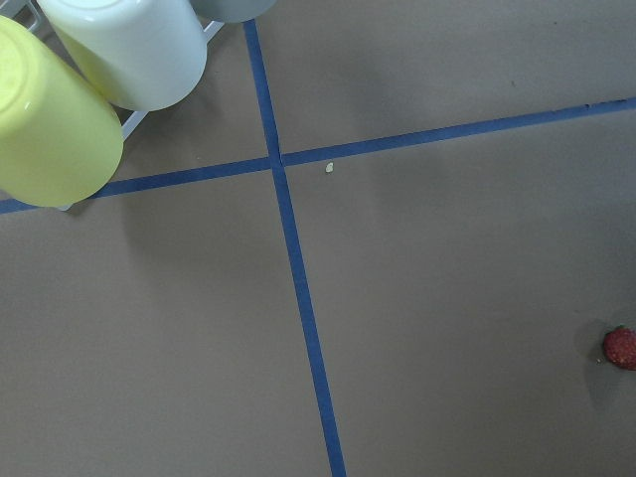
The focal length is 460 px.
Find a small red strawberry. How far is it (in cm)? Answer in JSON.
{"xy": [619, 343], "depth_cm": 34.6}
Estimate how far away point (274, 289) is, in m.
0.339
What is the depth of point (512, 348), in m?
0.350
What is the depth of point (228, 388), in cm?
32.6
